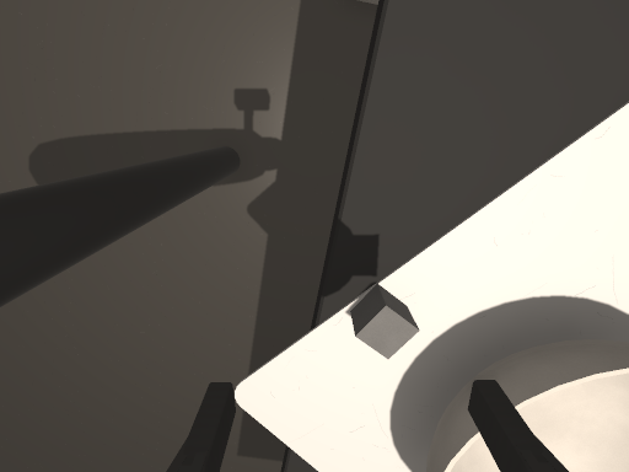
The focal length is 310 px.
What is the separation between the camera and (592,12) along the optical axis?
0.514 feet

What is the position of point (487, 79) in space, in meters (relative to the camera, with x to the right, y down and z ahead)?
(0.091, -0.083, 0.166)

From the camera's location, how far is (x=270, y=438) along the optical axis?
139.6 centimetres

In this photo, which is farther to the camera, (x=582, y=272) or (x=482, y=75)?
(x=582, y=272)

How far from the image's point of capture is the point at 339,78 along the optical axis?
92.4cm

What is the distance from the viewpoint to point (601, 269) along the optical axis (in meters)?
0.20

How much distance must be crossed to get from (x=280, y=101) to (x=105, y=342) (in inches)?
44.31

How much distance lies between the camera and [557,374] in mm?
154

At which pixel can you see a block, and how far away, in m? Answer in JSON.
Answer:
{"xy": [383, 322], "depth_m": 0.182}

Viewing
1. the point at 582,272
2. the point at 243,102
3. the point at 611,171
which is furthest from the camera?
the point at 243,102

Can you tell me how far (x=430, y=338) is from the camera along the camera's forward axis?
0.714ft

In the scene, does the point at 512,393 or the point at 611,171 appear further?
the point at 611,171

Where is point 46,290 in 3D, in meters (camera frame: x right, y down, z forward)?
(-0.986, 0.201, 1.155)

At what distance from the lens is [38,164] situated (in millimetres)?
1006

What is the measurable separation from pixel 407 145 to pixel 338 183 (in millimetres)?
857

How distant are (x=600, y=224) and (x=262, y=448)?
5.279ft

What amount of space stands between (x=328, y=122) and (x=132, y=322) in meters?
1.03

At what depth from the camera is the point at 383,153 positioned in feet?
0.59
